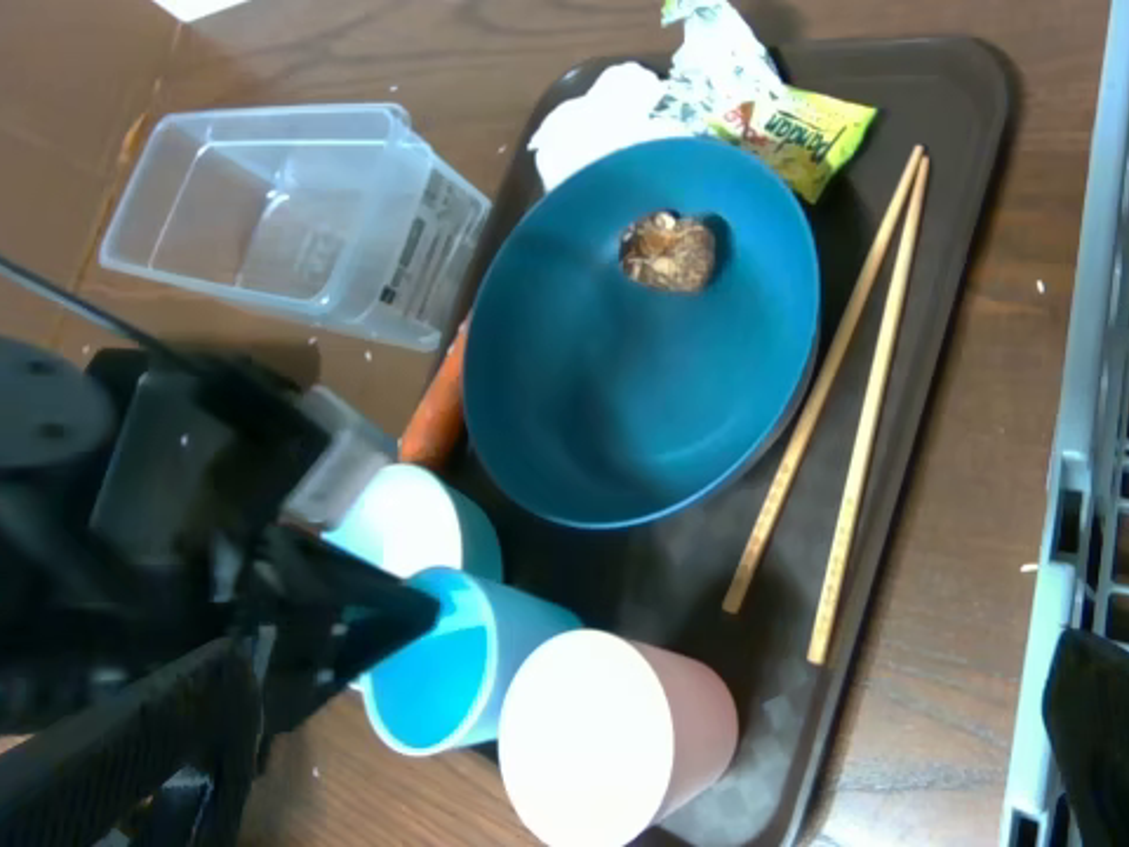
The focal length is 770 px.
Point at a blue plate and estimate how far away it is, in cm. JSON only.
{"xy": [631, 379], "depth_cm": 41.4}
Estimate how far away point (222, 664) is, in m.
0.09
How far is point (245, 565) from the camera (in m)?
0.26
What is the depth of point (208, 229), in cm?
63.7
